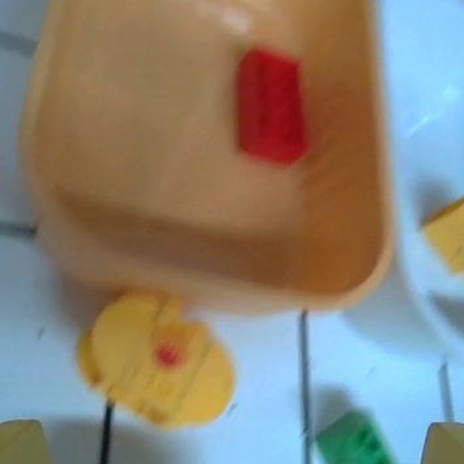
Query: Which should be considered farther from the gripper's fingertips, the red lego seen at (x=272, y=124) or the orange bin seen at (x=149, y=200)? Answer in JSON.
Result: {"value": "red lego"}
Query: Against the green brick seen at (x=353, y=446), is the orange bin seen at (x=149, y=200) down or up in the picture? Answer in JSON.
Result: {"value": "up"}
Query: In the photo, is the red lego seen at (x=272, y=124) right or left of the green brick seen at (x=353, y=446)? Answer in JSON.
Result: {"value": "left"}
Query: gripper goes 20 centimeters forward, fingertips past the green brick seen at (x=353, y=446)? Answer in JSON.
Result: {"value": true}
